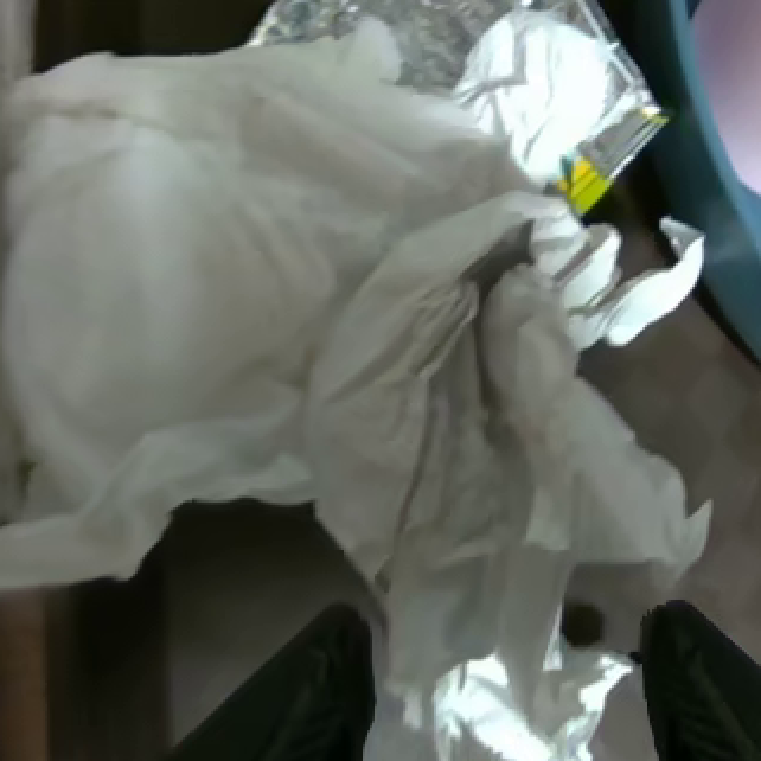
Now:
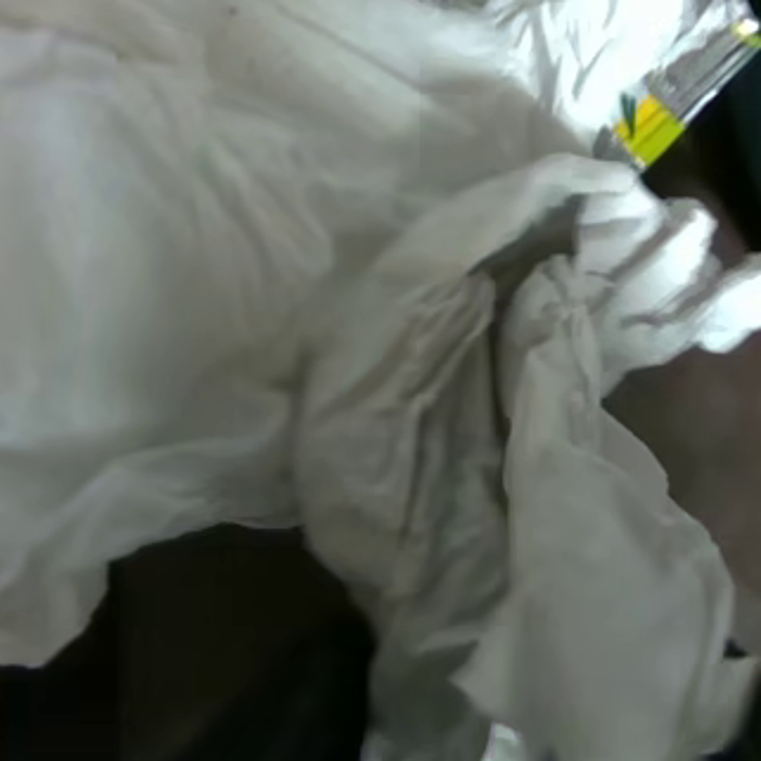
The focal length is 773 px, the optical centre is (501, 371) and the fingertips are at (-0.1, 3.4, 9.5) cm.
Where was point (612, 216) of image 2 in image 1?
[555, 235]
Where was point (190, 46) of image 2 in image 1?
[229, 127]
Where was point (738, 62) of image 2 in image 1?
[647, 135]
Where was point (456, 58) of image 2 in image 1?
[430, 130]
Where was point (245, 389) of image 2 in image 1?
[265, 383]
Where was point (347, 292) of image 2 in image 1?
[342, 310]
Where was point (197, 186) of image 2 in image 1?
[234, 229]
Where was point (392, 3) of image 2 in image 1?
[380, 90]
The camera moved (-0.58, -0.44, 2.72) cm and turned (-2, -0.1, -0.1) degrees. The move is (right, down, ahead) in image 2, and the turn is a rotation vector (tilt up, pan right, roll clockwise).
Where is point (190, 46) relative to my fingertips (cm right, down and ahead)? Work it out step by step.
Match in image 1: (229, 127)
Lens distortion: small
Corrected for the turn = (229, 127) rotated by (2, 0.1, 0.1) degrees = (228, 97)
Shift in y = 97 - 46 = 51 px
Pixels from centre = 97 - 371 = -274 px
Depth = (focal length · move down - pixels from centre · move ahead) / shift = (773 · (-0.44) - (-274) · 2.72) / 51 = (-340.12 - (-745.28)) / 51 = 405.16 / 51 = 7.9 cm
Right of the camera = (x - centre x) · depth / focal length = (190 - 501) · 7.9 / 773 = -3.2 cm
Down from the camera = (y - centre y) · depth / focal length = (46 - 371) · 7.9 / 773 = -3.3 cm
From the fingertips = (right, down, depth) - fingertips = (-3.2, -3.3, 7.9) - (-0.1, 3.4, 9.5) = (-3.1, -6.7, -1.6) cm
Between the fingers? no
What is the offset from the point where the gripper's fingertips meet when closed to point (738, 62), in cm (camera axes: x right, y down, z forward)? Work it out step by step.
Match in image 1: (647, 135)
Lens distortion: small
Corrected for the turn = (647, 135) rotated by (2, 0.1, 0.1) degrees = (651, 105)
Shift in x = 651 - 738 = -87 px
Pixels from centre = 651 - 501 = 150 px
Depth = (focal length · move right - pixels from centre · move ahead) / shift = (773 · (-0.58) - 150 · 2.72) / (-87) = (-448.34 - 408) / (-87) = -856.34 / (-87) = 9.8 cm
Right of the camera = (x - centre x) · depth / focal length = (738 - 501) · 9.8 / 773 = 3.0 cm
Down from the camera = (y - centre y) · depth / focal length = (62 - 371) · 9.8 / 773 = -3.9 cm
From the fingertips = (right, down, depth) - fingertips = (3.0, -3.9, 9.8) - (-0.1, 3.4, 9.5) = (3.1, -7.3, 0.3) cm
Between the fingers? no
